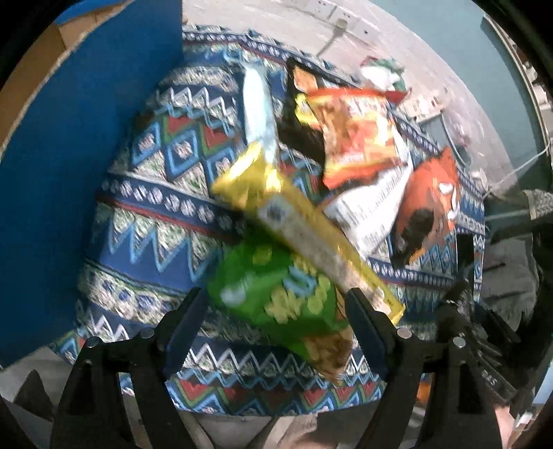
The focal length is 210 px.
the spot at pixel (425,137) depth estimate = 251 millimeters
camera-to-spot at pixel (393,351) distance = 62 millimeters
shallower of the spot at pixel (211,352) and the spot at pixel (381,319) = the spot at pixel (381,319)
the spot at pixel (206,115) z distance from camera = 155 millimeters
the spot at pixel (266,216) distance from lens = 144 millimeters
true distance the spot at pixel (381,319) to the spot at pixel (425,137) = 321 millimeters
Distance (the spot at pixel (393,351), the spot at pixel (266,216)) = 111 millimeters
